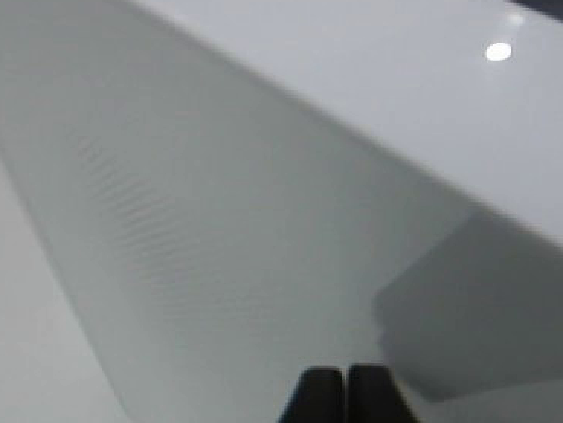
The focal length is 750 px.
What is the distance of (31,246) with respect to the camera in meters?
0.430

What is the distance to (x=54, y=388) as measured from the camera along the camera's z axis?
37.0cm

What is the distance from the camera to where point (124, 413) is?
1.170 feet

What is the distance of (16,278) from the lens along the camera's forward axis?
417 millimetres

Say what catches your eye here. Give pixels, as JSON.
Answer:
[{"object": "door", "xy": [470, 122]}]

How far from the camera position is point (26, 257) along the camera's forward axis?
0.426m
